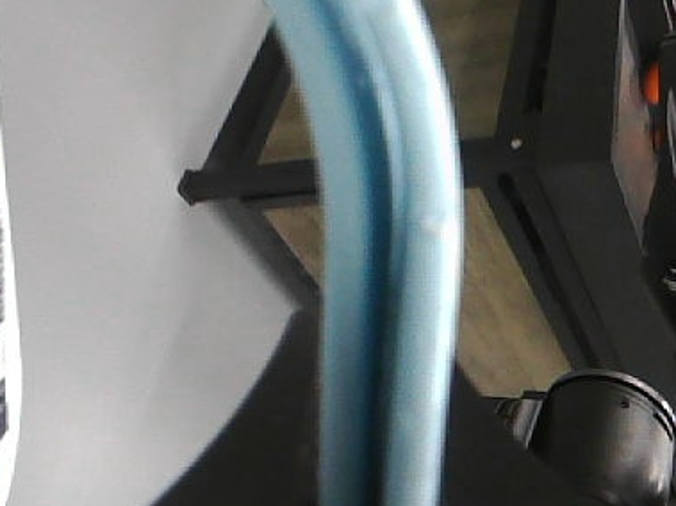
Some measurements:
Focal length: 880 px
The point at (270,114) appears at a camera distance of 1.63 meters.
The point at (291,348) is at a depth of 0.11 meters.
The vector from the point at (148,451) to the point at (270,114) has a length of 0.62 meters.
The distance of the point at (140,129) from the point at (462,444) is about 1.43 meters.
